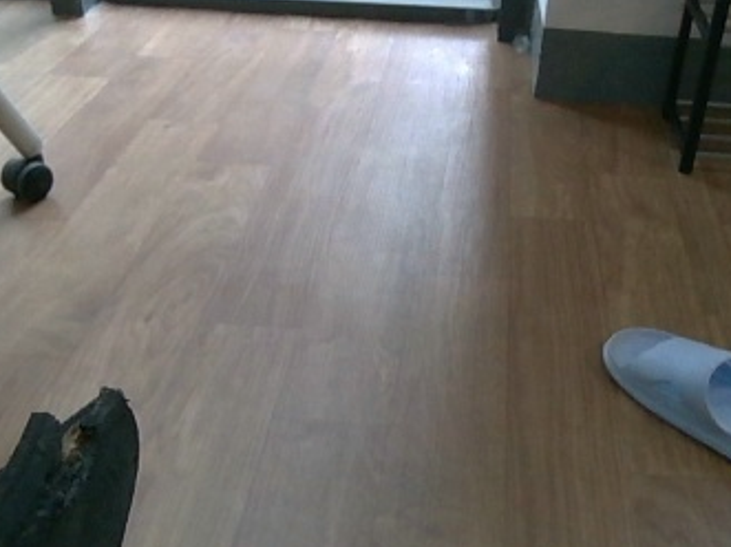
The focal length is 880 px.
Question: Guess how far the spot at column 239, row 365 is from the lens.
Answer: 86.2 cm

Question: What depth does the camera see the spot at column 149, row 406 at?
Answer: 81.5 cm

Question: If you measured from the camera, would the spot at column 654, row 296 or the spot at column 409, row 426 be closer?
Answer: the spot at column 409, row 426

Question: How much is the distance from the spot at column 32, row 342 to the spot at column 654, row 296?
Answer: 64.6 cm

